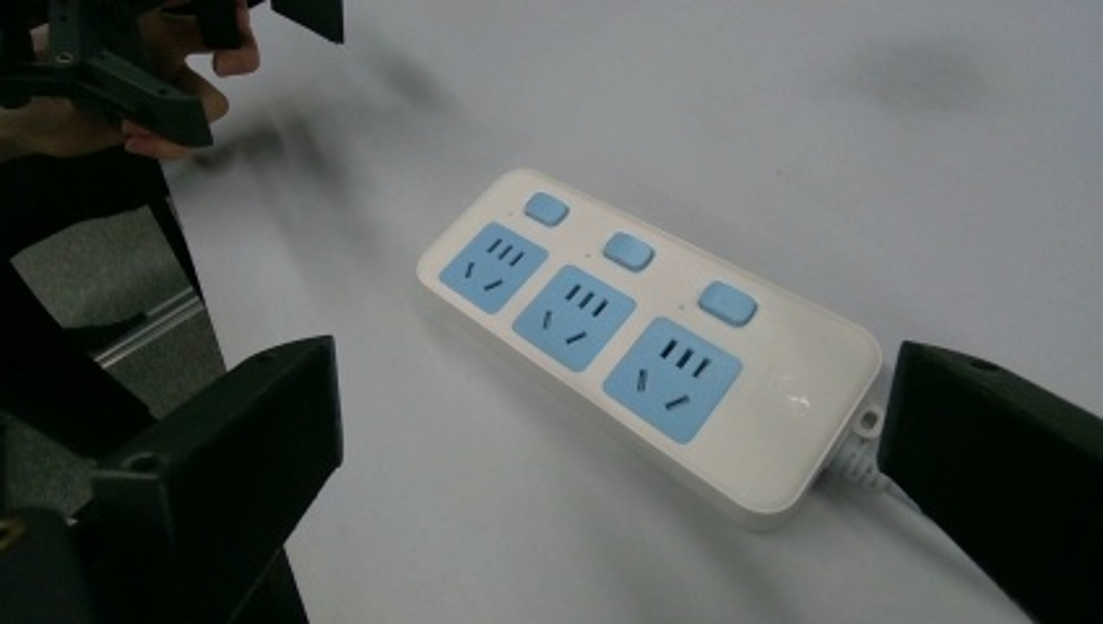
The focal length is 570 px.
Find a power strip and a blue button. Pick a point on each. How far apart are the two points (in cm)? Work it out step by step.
Power strip: at (721, 370), depth: about 18.1 cm
Blue button: at (724, 302), depth: about 19.2 cm
Gap in the image plane: about 2.2 cm
Depth gap = 19.2 - 18.1 = 1.1 cm
Straight-line distance = sqrt(gap in the image plane^2 + depth gap^2) = sqrt(2.2^2 + 1.1^2) = 2.5 cm
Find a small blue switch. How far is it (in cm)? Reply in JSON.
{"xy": [544, 209], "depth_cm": 23.2}
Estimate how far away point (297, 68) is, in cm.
40.4
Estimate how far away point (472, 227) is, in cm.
24.0
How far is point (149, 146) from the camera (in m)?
0.305
